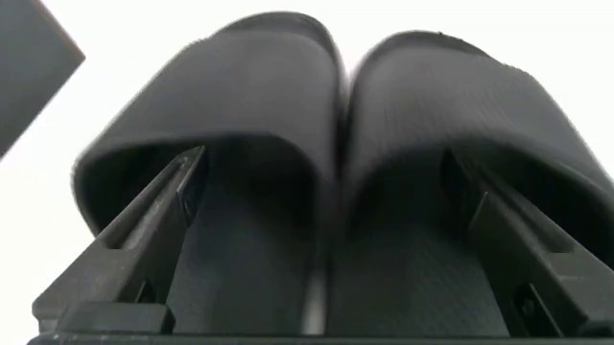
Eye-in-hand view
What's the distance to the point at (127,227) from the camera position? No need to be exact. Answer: 8cm
